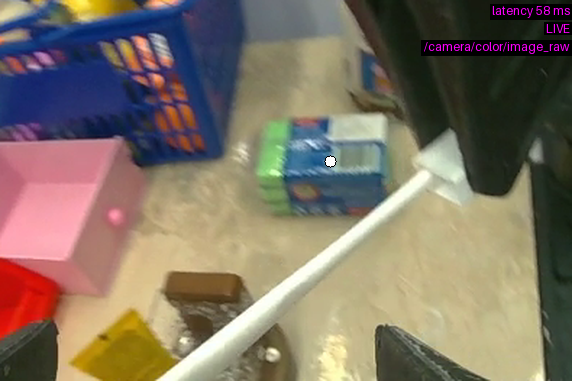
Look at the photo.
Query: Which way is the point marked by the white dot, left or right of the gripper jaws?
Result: Right.
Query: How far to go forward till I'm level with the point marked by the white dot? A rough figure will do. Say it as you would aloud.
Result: Thirty-one centimetres.
